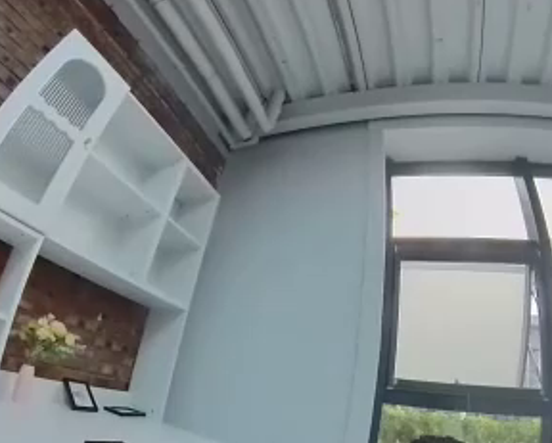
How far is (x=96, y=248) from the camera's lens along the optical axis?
1072 mm

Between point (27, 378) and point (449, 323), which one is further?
point (449, 323)

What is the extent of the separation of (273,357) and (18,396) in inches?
40.62

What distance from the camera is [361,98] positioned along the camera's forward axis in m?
1.902

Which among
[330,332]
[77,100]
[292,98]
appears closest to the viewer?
[77,100]

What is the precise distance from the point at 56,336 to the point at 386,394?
1.453m

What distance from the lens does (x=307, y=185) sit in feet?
5.853

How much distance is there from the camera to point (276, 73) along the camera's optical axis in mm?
2022

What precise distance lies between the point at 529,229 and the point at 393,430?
143.1 cm

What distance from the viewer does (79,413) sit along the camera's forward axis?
705mm

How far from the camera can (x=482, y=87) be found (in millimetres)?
1633

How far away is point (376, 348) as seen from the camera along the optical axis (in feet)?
3.656

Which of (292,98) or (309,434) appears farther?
(292,98)

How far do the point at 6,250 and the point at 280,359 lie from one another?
47.32 inches

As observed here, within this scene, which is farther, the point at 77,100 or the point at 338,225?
the point at 338,225

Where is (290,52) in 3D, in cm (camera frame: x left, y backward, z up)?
(-9.5, -185.4, 109.2)

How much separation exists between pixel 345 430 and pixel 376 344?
39.2 cm

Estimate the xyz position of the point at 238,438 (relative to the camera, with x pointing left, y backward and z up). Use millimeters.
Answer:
(169, -1051, -967)

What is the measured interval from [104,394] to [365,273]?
129.4cm

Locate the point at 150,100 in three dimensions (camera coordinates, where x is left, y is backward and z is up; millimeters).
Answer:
(665, -1539, 687)

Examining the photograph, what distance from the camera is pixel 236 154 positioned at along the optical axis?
7.274 feet

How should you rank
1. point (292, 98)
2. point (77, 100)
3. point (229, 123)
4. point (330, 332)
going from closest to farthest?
point (77, 100) < point (330, 332) < point (229, 123) < point (292, 98)

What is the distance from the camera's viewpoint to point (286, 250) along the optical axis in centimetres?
155.9
